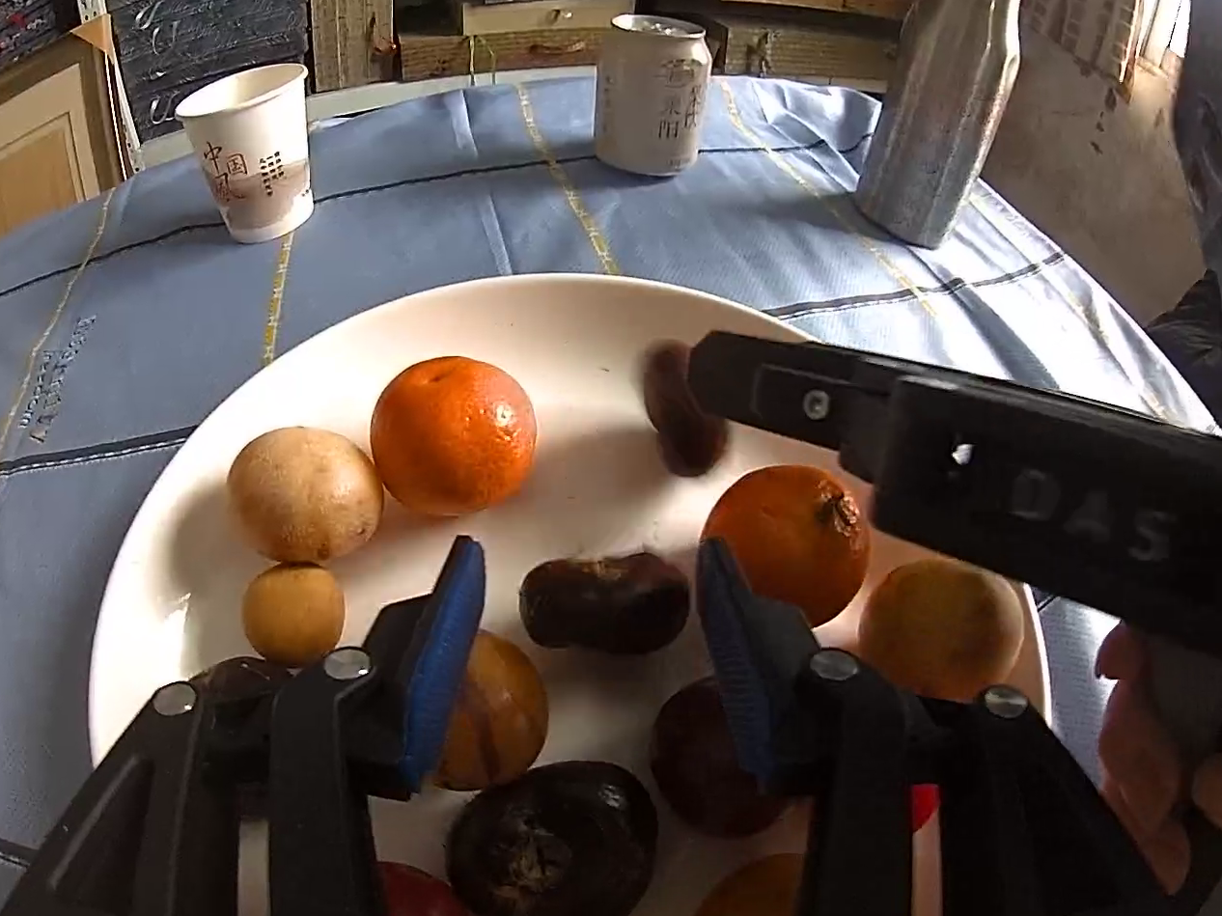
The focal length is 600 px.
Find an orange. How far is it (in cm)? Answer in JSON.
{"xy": [455, 430], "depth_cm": 14.7}
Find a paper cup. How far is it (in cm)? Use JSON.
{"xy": [246, 124], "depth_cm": 22.7}
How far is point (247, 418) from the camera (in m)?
0.160
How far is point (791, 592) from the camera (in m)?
0.132
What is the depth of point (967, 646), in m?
0.111
